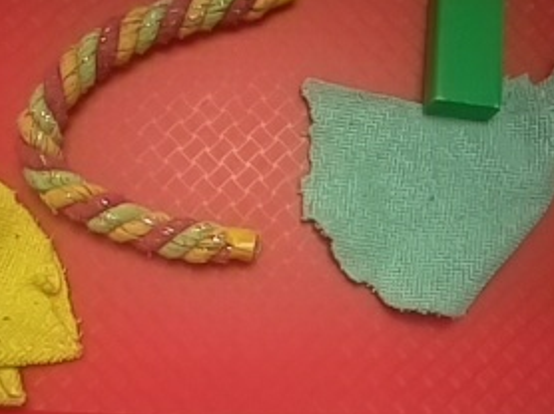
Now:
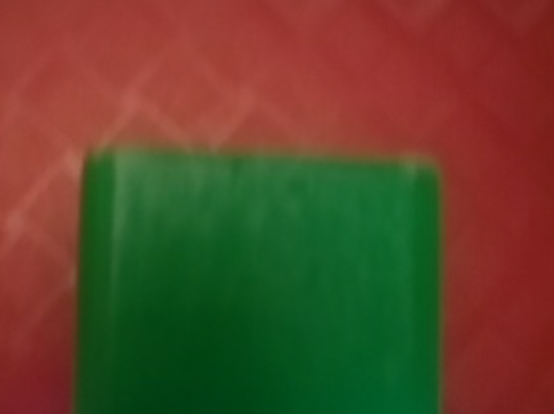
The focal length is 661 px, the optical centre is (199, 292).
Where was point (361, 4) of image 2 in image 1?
out of view
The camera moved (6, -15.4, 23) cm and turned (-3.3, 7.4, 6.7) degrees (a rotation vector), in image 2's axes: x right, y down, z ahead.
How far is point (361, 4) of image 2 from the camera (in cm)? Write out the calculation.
Same point in image 1: out of view, so can't triangulate
Estimated depth ≈ 6.8 cm
